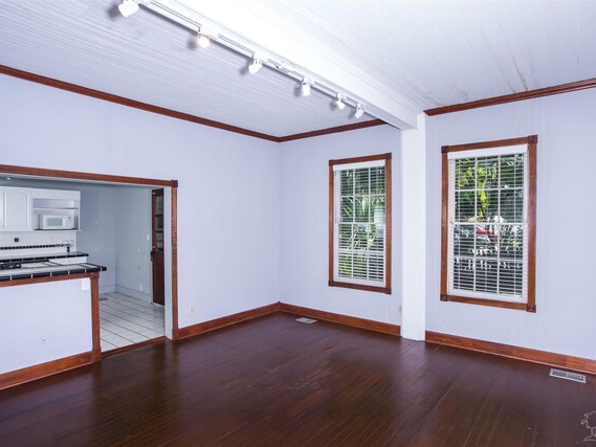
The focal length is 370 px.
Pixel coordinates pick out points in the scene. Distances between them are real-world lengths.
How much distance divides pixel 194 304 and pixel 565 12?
479 centimetres

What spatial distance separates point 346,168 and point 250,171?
149 cm

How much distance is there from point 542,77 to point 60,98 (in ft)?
15.6

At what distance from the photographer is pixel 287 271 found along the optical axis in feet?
20.4

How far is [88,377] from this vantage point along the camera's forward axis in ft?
12.0

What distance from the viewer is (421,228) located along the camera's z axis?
184 inches

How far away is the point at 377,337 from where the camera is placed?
482cm

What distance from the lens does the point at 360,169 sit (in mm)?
5347

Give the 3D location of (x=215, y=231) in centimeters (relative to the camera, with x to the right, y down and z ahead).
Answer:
(-117, 12, 529)

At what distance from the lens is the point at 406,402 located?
3.13m

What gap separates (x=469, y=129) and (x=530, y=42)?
1.54m

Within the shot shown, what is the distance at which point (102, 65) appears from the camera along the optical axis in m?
3.34

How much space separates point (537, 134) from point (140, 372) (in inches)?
191

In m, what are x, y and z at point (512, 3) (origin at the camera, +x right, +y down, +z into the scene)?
(1.39, -1.42, 2.37)

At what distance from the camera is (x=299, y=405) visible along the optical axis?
10.2 ft

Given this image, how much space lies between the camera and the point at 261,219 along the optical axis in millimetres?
6020

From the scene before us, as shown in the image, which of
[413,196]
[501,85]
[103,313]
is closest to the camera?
[501,85]

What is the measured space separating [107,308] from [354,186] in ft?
15.2

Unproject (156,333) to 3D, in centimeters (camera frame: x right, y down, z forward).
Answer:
(-191, 149, 504)

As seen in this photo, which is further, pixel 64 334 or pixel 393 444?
pixel 64 334

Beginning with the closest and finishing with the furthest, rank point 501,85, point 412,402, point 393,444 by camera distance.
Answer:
point 393,444, point 412,402, point 501,85

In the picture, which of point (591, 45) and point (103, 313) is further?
point (103, 313)

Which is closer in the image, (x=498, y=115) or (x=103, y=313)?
(x=498, y=115)
